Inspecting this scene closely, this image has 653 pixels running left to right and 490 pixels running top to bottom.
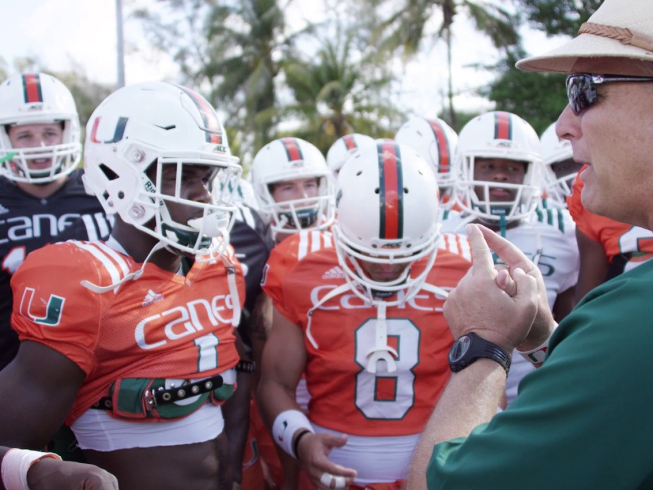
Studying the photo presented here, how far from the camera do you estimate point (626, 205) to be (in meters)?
1.46

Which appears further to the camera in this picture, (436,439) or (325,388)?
(325,388)

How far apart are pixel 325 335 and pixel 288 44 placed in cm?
2397

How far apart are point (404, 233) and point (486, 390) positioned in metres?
1.31

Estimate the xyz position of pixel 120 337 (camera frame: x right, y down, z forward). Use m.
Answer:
(-0.71, 0.32, 2.36)

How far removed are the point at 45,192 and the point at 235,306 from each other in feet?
5.22

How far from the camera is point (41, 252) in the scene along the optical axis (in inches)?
94.8

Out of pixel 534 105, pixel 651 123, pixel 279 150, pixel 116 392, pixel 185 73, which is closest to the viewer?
pixel 651 123

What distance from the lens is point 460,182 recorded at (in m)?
3.88

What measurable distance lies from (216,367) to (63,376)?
57 centimetres

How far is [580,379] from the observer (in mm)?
1144

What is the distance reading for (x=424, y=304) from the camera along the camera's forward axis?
287 centimetres

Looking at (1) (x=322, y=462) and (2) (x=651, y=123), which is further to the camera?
(1) (x=322, y=462)

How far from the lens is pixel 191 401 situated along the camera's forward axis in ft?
8.21

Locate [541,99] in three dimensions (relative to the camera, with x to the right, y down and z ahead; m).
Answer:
(5.74, -3.90, 17.62)

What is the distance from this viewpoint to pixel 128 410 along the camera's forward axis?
2391 mm

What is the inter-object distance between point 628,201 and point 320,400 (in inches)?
71.6

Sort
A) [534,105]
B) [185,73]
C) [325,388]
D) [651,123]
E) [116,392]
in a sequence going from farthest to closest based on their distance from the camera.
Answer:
1. [185,73]
2. [534,105]
3. [325,388]
4. [116,392]
5. [651,123]

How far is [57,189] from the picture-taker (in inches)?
150

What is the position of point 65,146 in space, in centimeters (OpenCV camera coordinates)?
(-147, -56, 388)

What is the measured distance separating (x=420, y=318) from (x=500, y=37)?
2072cm

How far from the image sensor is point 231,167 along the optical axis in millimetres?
2714

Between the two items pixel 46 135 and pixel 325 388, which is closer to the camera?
pixel 325 388
